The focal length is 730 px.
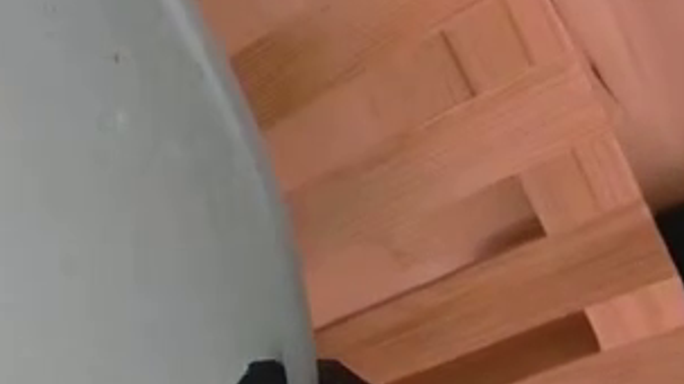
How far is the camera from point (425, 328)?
14.2 centimetres

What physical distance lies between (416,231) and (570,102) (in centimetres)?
3.3

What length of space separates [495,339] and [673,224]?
0.164m

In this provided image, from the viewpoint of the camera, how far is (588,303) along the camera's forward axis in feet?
0.438

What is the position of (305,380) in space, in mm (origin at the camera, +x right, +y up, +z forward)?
(-5, -23, 90)

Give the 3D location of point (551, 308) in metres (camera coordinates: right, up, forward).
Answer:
(0.036, -0.021, 0.135)

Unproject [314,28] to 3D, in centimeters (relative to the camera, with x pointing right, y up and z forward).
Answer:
(-0.5, 2.7, 12.8)

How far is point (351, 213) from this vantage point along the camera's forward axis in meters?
0.138

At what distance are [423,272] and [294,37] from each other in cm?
4.8

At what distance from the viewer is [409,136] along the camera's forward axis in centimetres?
13.0

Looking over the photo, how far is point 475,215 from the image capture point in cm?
13.2

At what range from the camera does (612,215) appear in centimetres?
12.9

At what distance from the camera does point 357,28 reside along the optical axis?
12.7 centimetres

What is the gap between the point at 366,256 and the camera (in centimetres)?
14.0

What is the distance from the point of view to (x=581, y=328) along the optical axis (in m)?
0.136

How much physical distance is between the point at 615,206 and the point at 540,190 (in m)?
0.012

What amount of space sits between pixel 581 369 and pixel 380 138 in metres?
0.056
